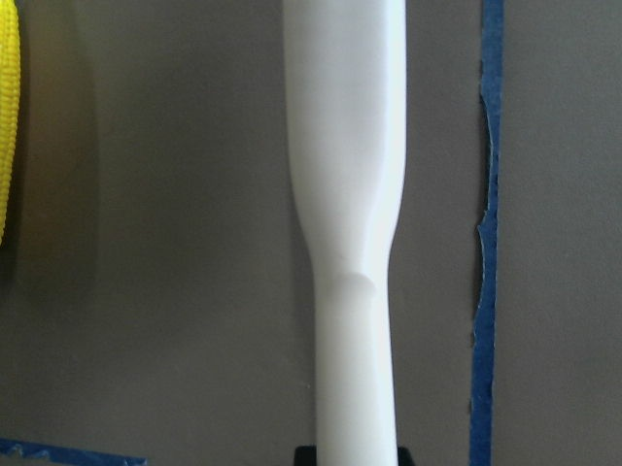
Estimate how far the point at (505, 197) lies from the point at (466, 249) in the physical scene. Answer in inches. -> Around 1.2 in.
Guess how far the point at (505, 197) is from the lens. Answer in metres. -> 0.219 m from the camera.
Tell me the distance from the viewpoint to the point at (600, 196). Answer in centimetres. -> Roughly 21.1 cm.
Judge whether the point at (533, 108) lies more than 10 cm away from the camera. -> yes
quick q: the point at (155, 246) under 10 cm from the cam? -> no
